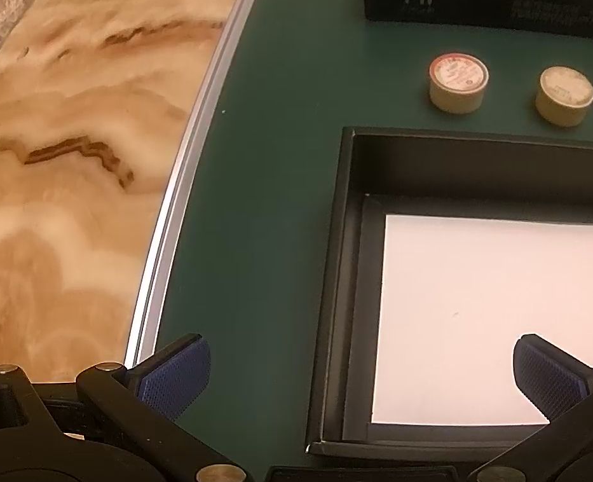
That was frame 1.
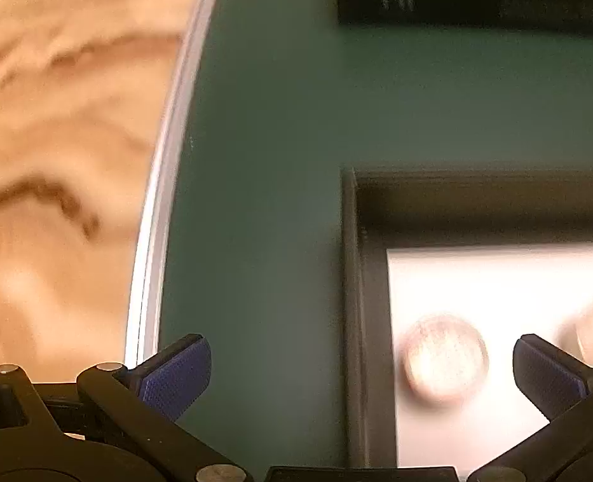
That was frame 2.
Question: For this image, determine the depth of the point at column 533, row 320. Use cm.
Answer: 22.7

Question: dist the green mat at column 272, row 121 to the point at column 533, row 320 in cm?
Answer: 20.1

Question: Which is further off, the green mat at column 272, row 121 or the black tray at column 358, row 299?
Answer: green mat

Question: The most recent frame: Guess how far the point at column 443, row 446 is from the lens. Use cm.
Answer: 20.8

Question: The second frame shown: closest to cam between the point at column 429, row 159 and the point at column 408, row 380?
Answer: point at column 408, row 380

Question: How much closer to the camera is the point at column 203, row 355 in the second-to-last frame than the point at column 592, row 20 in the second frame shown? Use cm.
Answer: 16.1

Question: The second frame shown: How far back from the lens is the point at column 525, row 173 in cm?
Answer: 20.3

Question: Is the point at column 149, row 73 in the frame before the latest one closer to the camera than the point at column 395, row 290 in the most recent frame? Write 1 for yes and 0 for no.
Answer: 0

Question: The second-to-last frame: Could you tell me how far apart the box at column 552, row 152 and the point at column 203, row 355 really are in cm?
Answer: 20.1

